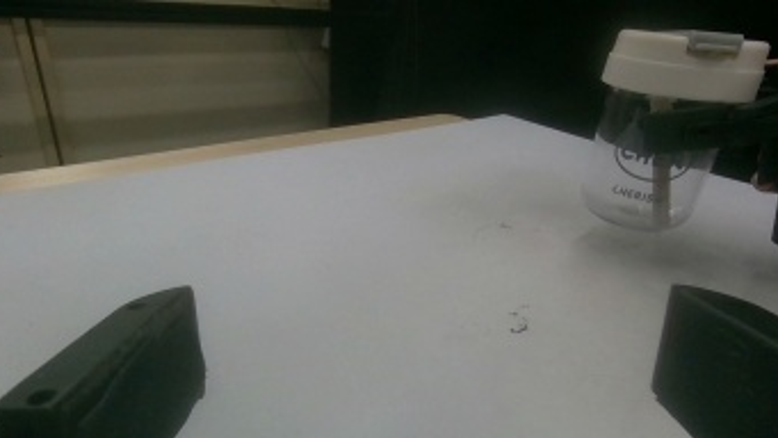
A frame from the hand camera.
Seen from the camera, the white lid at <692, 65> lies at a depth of 266 millimetres.
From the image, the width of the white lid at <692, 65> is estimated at 33 millimetres.
